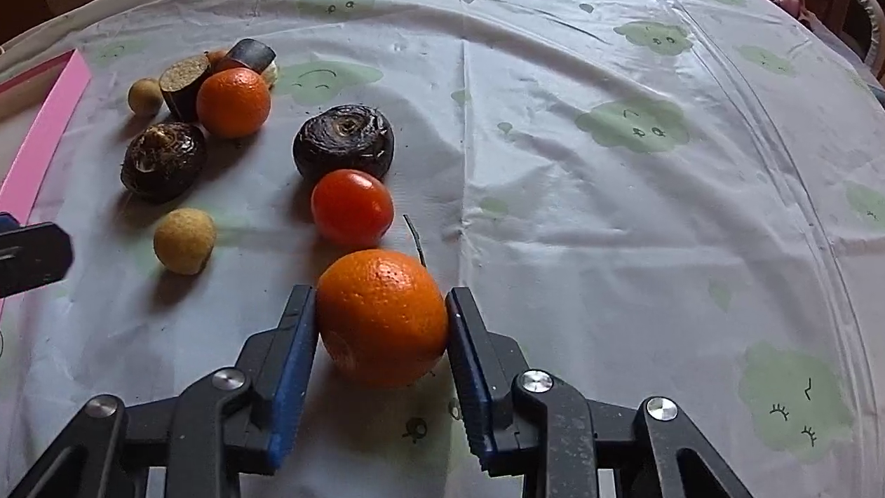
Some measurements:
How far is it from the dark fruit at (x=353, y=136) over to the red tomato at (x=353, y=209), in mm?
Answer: 39 millimeters
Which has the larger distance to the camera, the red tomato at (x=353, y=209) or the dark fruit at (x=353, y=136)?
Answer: The dark fruit
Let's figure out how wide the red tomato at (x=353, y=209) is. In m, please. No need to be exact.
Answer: 0.03 meters
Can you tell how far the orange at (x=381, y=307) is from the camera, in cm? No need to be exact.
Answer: 10 centimeters
